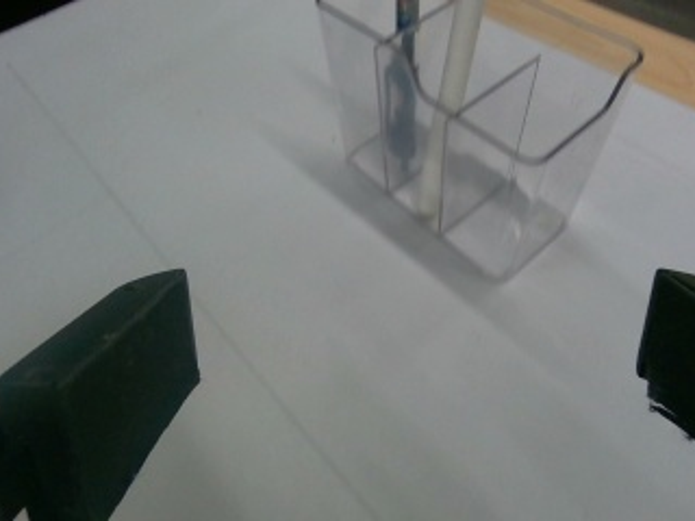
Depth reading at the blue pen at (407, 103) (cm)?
Around 20.0 centimetres.
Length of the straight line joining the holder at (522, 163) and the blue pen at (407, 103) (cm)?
Around 6.0 centimetres.
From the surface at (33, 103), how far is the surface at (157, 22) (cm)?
Around 12.0 centimetres.
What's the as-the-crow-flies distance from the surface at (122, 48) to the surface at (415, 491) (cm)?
Around 39.3 centimetres.
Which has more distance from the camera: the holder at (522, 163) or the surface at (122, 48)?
The surface at (122, 48).
